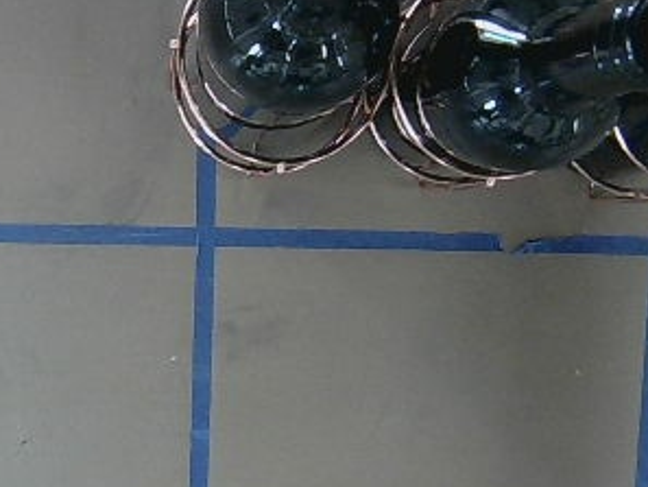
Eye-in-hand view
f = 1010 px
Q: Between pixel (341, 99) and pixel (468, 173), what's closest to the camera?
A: pixel (341, 99)
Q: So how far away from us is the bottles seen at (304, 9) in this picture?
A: 336 millimeters
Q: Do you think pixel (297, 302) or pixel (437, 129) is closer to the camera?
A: pixel (437, 129)
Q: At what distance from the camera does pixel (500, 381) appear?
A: 543 millimeters
